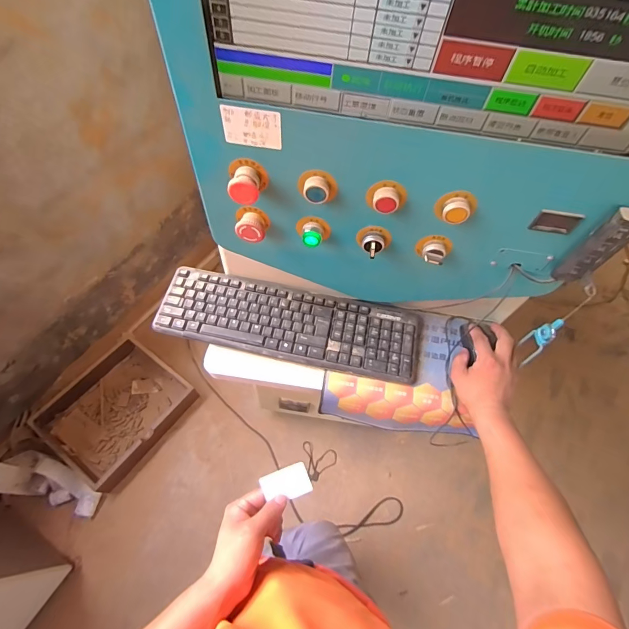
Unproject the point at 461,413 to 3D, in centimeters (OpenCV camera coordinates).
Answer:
(23.2, 15.6, 56.3)

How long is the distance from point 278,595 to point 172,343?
4.659 feet

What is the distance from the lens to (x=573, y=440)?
1.54m

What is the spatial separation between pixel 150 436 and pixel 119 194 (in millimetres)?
968

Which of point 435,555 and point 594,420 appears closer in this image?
point 435,555

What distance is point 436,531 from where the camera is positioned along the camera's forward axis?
1.33 metres

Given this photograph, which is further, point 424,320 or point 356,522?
point 356,522

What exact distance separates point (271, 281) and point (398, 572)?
1.22 m

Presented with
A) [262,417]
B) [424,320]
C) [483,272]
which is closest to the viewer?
[483,272]

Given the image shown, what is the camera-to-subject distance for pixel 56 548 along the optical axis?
129.0cm

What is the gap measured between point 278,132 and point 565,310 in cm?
199.1

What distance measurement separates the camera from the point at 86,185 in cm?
128.9

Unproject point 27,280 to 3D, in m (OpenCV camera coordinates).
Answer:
(-1.034, -0.121, 1.286)

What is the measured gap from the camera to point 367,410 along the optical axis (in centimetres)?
58.0

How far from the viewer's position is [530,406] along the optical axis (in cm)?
166.4

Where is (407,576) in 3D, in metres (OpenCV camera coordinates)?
(0.331, 0.931, 1.268)

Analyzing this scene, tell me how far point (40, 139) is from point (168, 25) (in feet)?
3.64

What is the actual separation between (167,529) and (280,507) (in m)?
1.18

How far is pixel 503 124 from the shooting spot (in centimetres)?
33.3

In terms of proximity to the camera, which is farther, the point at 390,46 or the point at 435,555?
the point at 435,555

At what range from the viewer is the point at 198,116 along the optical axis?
1.212ft

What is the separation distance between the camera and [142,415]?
1.53 m

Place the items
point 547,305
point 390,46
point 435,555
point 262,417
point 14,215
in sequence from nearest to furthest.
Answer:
1. point 390,46
2. point 14,215
3. point 435,555
4. point 262,417
5. point 547,305
